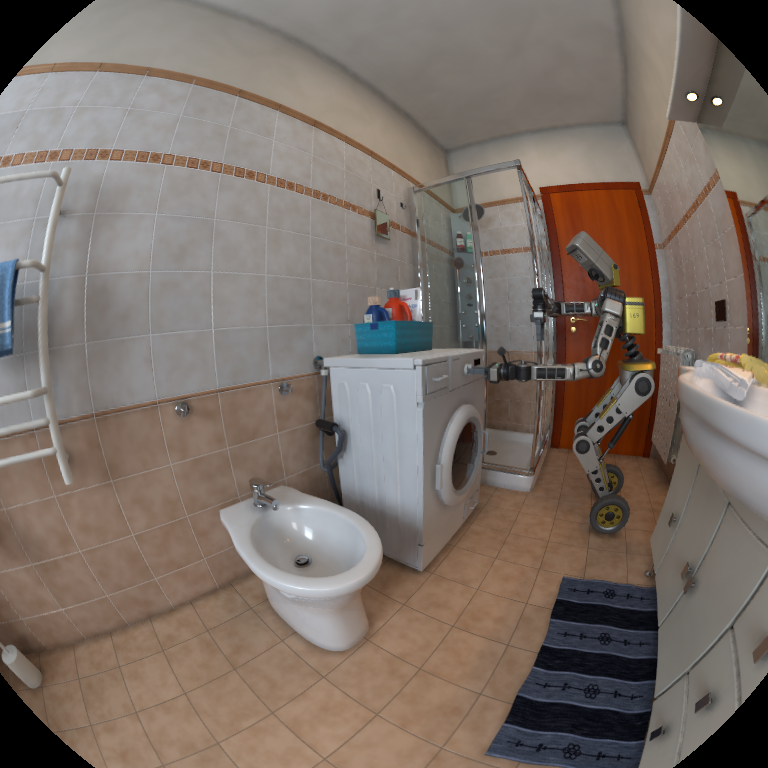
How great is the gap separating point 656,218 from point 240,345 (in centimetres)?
280.0

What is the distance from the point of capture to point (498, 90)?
1.21 m

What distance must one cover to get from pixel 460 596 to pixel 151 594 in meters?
1.14

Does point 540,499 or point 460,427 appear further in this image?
point 540,499

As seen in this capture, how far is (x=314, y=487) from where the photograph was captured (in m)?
1.24

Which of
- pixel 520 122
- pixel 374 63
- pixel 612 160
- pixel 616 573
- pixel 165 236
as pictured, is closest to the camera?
pixel 165 236

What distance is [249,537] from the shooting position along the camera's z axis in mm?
661

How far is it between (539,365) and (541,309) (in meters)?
0.38

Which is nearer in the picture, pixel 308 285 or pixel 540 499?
pixel 308 285

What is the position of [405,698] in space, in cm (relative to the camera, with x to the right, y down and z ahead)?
(5.8, 85.0, 44.7)

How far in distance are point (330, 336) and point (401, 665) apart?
1295 millimetres

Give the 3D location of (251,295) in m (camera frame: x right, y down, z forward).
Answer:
(-0.484, -0.324, 0.950)

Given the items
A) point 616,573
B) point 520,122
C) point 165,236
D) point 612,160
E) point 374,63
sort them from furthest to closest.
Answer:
point 520,122, point 612,160, point 374,63, point 616,573, point 165,236

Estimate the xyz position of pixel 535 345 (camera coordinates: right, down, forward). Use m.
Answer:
(1.204, -0.306, 2.074)

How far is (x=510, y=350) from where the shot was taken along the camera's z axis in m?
2.21

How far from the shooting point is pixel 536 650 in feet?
1.73

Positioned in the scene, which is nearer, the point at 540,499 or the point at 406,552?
the point at 406,552

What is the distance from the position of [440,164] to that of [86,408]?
9.607 ft

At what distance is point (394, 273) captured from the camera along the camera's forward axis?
63.70 inches

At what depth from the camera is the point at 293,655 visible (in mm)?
587

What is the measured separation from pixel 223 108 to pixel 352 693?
6.771 ft

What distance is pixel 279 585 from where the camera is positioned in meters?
0.51

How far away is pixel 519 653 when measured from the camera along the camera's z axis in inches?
21.13
